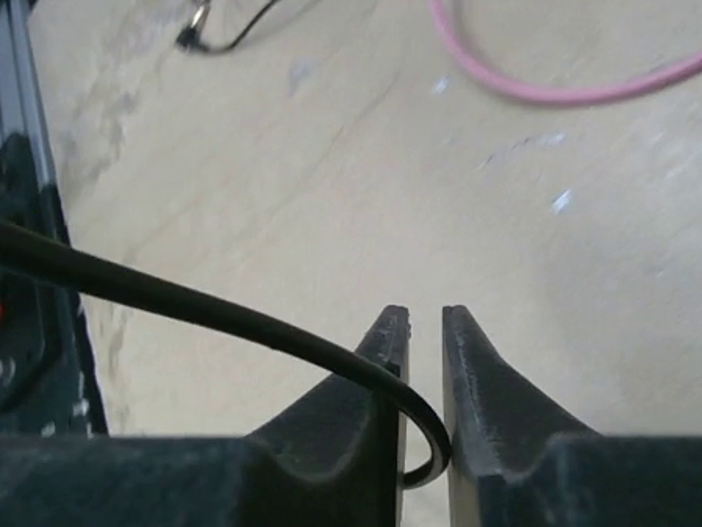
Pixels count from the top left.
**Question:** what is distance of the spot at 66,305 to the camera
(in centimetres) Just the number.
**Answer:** 39.2

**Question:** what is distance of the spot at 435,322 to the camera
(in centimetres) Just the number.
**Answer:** 21.9

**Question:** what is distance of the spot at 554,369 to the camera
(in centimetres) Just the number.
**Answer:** 18.6

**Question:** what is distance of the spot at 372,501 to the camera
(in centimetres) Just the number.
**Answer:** 6.6

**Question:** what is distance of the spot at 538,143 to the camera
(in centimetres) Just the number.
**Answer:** 20.8

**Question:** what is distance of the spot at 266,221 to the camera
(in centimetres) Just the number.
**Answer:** 29.4

